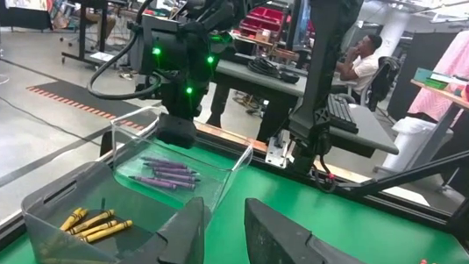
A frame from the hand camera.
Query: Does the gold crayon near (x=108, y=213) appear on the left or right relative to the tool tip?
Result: left
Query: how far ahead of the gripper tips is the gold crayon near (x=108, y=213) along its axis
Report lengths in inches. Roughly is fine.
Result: about 11 inches
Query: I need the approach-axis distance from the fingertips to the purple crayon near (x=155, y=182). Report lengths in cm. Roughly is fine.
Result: about 39 centimeters
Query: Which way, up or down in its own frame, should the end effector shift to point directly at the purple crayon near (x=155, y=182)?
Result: down
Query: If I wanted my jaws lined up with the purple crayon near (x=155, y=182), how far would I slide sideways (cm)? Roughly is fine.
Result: left: 9 centimeters
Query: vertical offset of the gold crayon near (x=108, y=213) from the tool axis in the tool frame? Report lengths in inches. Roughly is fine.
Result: down: 6 inches
